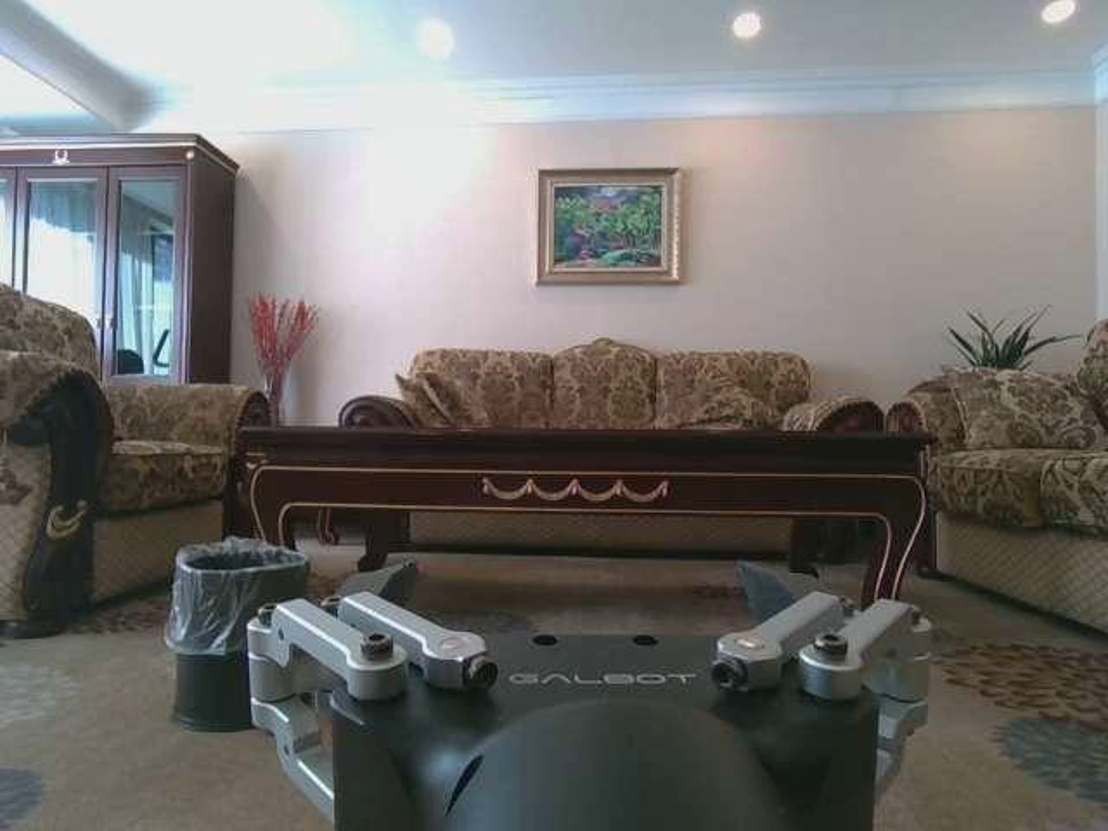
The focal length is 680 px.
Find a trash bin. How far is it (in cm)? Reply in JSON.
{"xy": [225, 579], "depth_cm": 109.7}
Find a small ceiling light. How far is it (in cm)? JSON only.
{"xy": [433, 35], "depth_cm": 342.8}
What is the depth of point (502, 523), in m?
2.852
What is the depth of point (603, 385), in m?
3.463
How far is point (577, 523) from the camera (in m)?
2.681
